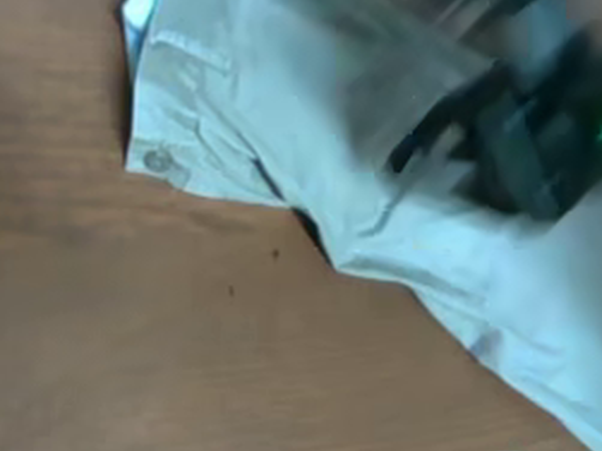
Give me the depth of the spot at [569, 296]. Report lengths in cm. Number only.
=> 55.3
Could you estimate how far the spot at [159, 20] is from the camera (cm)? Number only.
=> 43.9
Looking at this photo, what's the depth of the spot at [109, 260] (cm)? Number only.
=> 41.4
